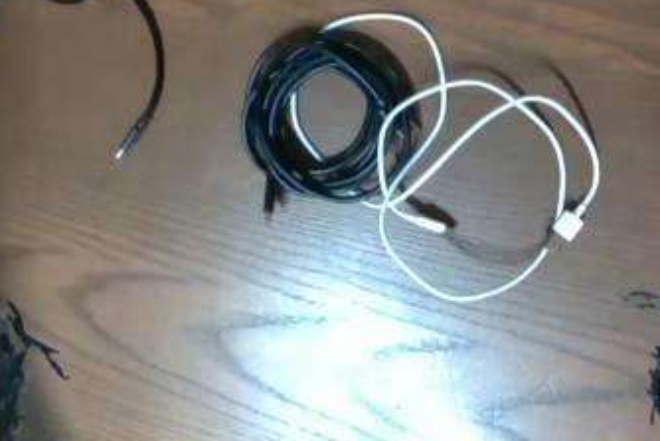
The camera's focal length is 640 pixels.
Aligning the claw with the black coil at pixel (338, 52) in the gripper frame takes 0.8 centimetres right and 4.0 centimetres down.
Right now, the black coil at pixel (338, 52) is 31.1 centimetres from the gripper tips.
